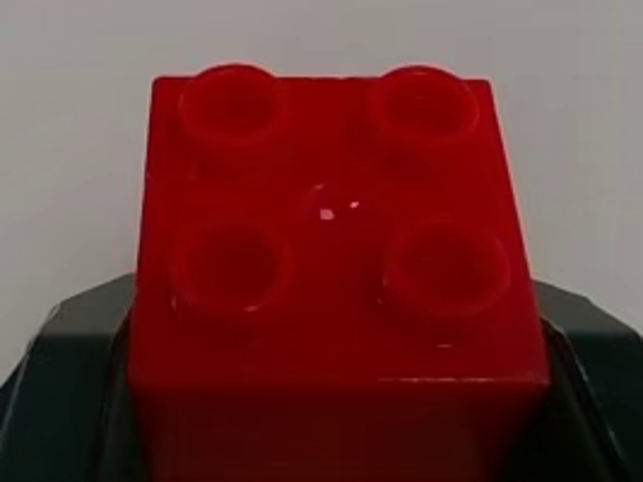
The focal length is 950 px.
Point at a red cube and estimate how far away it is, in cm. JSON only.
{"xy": [333, 300], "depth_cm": 7.3}
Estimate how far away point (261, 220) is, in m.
0.078
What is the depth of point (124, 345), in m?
0.074
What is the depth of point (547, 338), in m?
0.075
